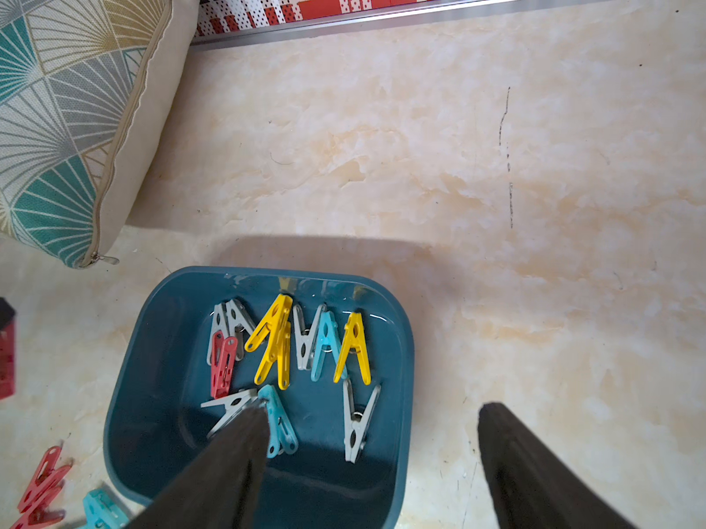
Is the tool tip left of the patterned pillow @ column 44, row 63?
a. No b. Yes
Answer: a.
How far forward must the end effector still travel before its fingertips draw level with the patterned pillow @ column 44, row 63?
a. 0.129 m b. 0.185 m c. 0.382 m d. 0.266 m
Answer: d.
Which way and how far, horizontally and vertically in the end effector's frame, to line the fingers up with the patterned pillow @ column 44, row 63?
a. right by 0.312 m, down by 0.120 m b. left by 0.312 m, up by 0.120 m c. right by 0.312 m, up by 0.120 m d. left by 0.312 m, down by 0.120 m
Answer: b.
